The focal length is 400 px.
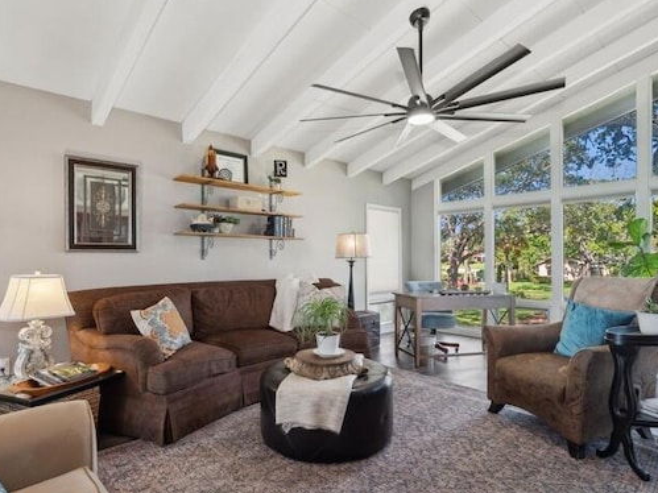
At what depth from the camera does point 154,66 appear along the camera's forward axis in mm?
3284

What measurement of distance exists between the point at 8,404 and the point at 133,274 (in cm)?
161

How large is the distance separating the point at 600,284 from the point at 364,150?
11.0ft

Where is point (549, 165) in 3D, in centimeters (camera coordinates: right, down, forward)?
(282, -104, 521)

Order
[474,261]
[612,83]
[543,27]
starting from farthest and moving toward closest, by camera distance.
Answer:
1. [474,261]
2. [612,83]
3. [543,27]

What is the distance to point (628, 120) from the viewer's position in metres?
4.62

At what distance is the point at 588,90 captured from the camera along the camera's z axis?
482 centimetres

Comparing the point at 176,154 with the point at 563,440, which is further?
the point at 176,154

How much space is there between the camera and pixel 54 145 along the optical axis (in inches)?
129

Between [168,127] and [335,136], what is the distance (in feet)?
6.08

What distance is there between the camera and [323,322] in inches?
101

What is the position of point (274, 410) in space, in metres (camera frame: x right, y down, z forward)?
(-0.32, 0.96, 2.33)

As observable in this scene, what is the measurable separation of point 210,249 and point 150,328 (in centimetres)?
146

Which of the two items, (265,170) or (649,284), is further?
(265,170)

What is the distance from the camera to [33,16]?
2.65m

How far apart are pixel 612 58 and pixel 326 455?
4.67 metres

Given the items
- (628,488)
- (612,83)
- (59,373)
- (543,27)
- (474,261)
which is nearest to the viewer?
(628,488)

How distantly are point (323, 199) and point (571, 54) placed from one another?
124 inches

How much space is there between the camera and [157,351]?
2.67m

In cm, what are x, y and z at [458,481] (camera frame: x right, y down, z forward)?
(68, 125, 212)

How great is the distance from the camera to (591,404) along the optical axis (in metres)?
2.35

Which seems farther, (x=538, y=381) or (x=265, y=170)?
(x=265, y=170)

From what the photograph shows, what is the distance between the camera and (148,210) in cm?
381
